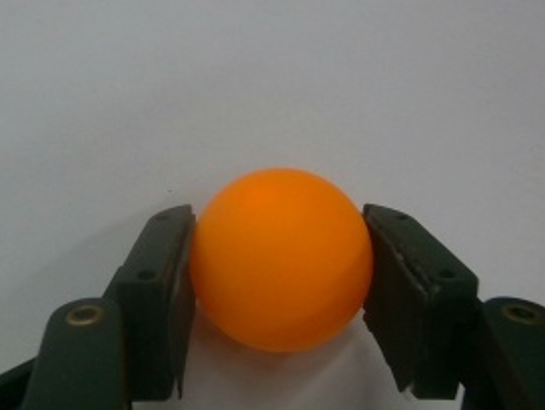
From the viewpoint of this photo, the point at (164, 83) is one hundred forty-seven millimetres away.
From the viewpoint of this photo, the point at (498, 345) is sixty-one millimetres away.
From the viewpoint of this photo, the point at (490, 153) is one hundred sixty-seven millimetres away.
